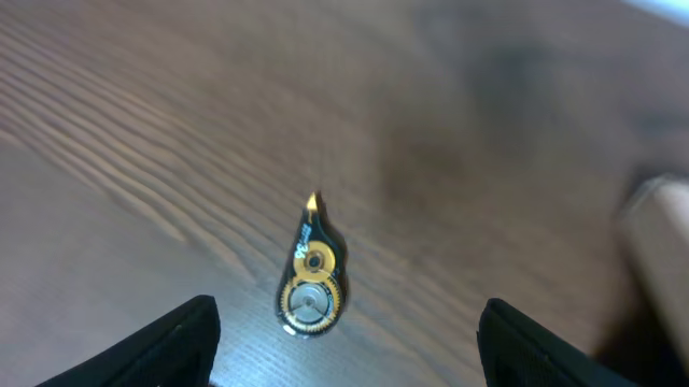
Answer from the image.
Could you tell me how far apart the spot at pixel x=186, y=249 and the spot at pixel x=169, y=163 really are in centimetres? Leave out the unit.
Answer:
7.0
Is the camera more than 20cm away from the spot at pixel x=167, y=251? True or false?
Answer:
True
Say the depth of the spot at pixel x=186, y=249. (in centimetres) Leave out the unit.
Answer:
26.2
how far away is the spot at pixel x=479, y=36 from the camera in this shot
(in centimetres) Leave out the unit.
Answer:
28.2
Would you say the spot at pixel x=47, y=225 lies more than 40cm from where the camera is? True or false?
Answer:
False
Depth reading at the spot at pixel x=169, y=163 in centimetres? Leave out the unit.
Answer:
27.4
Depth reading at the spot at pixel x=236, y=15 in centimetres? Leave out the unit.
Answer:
29.4
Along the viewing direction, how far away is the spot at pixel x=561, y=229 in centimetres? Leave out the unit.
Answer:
25.5
